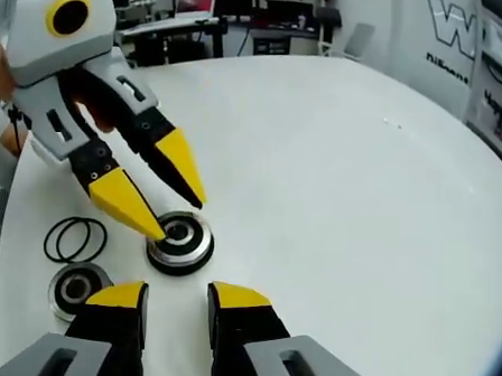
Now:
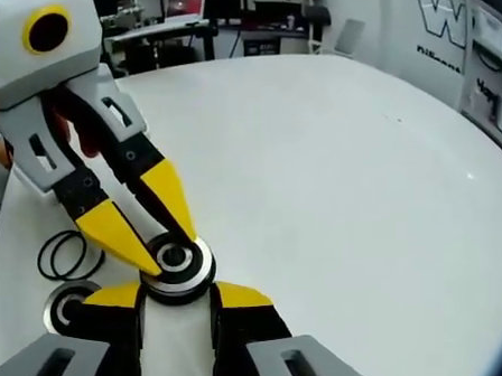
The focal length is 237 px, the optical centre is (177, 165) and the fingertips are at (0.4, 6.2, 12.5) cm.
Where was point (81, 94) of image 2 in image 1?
[97, 73]
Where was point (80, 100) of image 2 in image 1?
[96, 78]
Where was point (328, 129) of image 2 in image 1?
[330, 132]
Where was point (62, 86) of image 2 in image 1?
[78, 67]
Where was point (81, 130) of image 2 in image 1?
[94, 109]
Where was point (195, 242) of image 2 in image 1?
[198, 218]
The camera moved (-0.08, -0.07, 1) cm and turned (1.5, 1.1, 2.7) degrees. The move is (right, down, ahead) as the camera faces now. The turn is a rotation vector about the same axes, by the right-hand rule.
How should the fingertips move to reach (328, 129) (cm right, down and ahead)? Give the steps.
In image 1: (330, 132)
Lens distortion: too large to triangulate
Estimated depth ≈ 26.5 cm
Right of the camera ≈ 20.0 cm
Down from the camera ≈ -4.8 cm
From the fingertips = (right, down, depth) − fingertips = (20.0, -4.8, 26.5) − (0.4, 6.2, 12.5) = (19.6, -11.0, 14.0) cm
Between the fingers? no
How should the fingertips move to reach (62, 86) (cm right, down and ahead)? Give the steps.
In image 1: (78, 67)
Lens distortion: too large to triangulate
Estimated depth ≈ 13.2 cm
Right of the camera ≈ -7.3 cm
Down from the camera ≈ -5.0 cm
From the fingertips = (right, down, depth) − fingertips = (-7.3, -5.0, 13.2) − (0.4, 6.2, 12.5) = (-7.7, -11.2, 0.7) cm
Between the fingers? no
